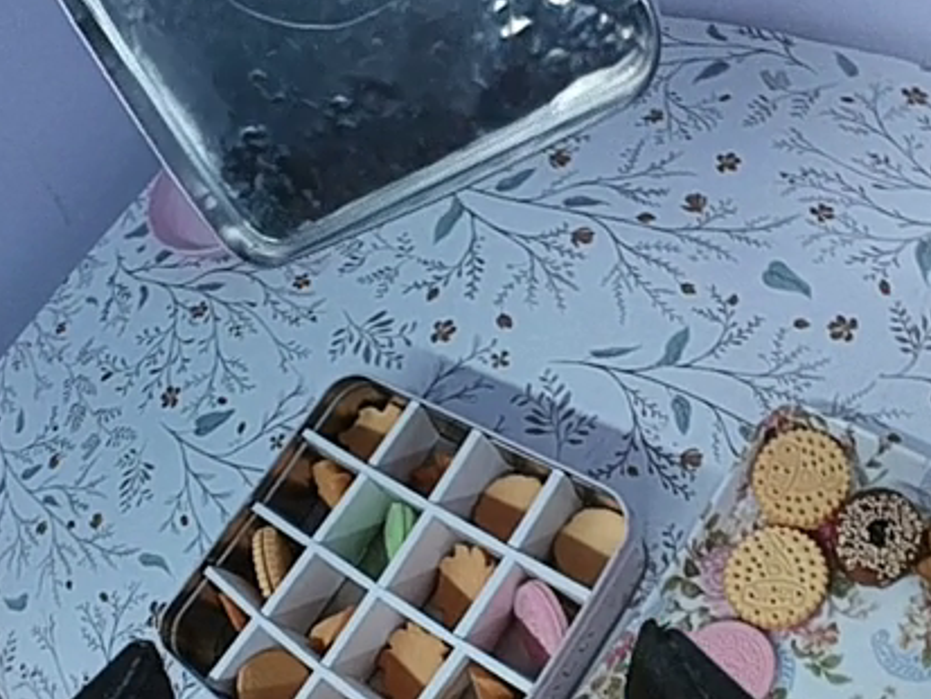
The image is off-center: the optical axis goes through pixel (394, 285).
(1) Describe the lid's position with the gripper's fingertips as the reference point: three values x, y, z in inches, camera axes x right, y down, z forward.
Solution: (-0.2, -4.7, 5.4)
